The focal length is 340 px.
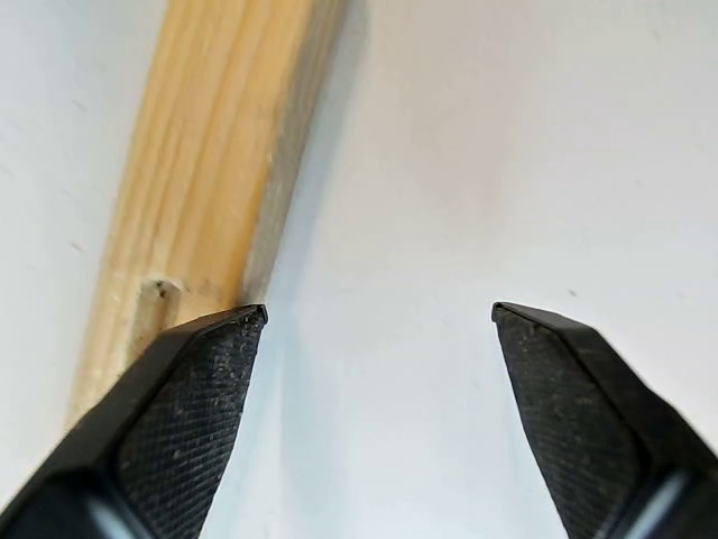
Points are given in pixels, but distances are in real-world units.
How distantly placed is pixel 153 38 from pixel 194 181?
5.6 cm

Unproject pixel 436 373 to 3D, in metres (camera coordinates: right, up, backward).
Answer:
(0.022, -0.027, -0.113)

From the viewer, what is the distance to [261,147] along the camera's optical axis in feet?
0.31

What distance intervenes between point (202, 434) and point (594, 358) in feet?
0.25

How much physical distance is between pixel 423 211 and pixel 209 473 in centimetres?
9.2

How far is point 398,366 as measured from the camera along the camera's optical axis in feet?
0.37

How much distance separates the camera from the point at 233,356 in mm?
81

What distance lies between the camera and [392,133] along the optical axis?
0.368 ft

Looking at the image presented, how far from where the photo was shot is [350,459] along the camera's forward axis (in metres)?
0.12

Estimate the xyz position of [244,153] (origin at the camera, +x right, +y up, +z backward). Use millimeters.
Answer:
(-36, 39, -96)

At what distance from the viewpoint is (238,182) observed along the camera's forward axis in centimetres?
9.6

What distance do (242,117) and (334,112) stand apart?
31 millimetres

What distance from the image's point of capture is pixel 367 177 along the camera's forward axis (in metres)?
0.11

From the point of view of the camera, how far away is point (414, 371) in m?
0.11

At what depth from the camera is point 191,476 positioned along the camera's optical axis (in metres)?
0.06

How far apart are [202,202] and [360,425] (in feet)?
0.28

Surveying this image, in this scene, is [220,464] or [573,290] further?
[573,290]

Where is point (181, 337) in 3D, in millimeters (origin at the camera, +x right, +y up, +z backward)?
(-38, -9, -68)

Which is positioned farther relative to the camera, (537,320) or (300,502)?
(300,502)

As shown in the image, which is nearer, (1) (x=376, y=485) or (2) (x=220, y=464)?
(2) (x=220, y=464)

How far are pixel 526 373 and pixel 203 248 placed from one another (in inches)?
3.63
